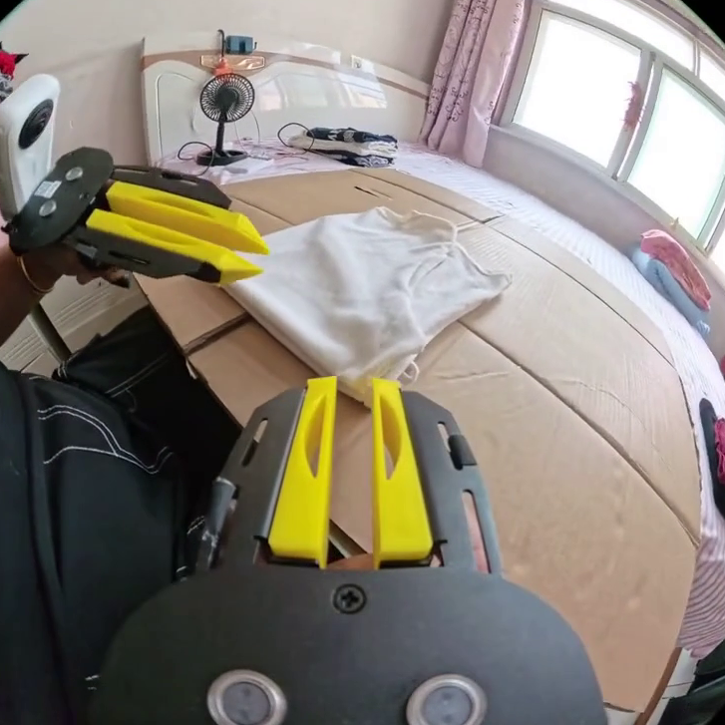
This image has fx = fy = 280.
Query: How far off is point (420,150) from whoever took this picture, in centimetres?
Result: Around 233.8cm.
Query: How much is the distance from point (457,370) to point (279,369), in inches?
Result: Around 9.5in.
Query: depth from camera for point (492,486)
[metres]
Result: Around 0.274m.
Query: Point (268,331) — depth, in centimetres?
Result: Around 37.4cm.
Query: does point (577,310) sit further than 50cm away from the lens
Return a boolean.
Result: True
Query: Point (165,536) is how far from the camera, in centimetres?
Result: Around 20.4cm.
